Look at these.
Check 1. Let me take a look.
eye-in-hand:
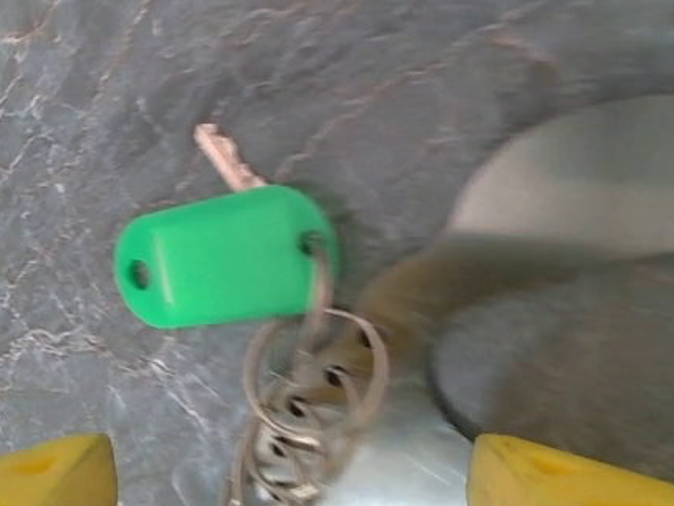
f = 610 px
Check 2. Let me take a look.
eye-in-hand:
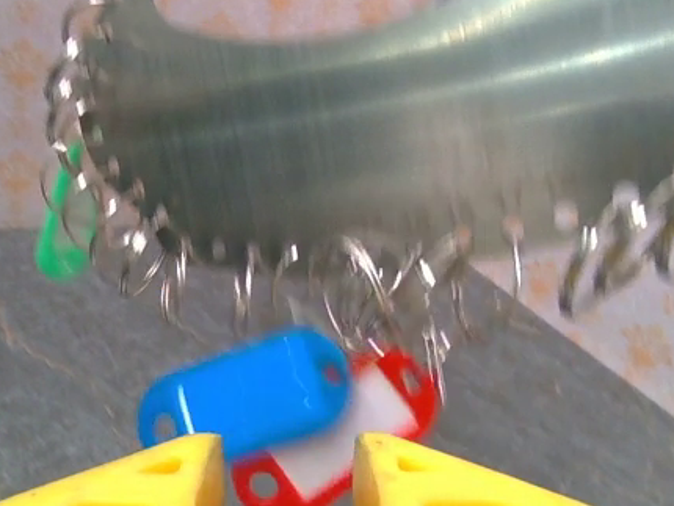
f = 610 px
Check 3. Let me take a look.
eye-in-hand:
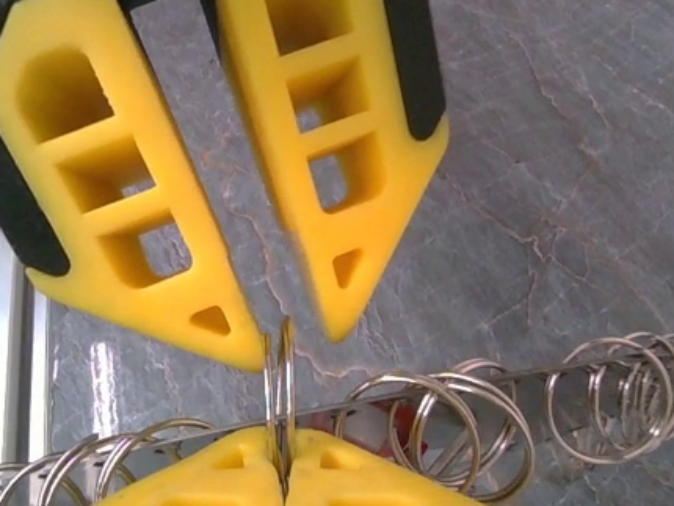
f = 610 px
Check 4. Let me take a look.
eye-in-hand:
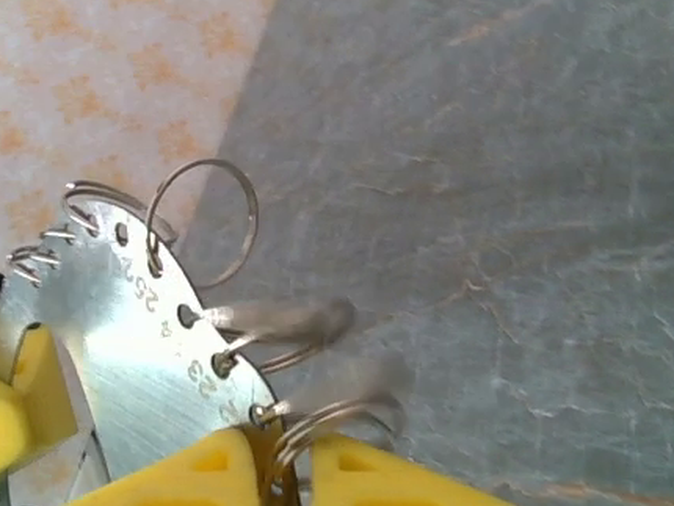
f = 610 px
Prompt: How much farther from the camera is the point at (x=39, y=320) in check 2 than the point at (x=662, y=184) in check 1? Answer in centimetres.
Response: 42.2 cm

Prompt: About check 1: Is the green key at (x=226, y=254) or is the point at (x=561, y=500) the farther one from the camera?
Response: the green key at (x=226, y=254)

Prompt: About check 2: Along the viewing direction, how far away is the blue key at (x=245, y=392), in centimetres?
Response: around 12.7 cm

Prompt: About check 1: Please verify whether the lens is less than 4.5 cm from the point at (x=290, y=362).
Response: nope

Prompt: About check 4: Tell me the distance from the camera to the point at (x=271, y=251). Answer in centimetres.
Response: around 50.1 cm

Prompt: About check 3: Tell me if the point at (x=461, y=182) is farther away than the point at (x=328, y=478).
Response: yep

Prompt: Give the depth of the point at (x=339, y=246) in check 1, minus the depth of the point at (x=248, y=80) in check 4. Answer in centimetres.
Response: -58.1 cm

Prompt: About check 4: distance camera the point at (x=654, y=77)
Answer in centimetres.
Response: around 26.6 cm

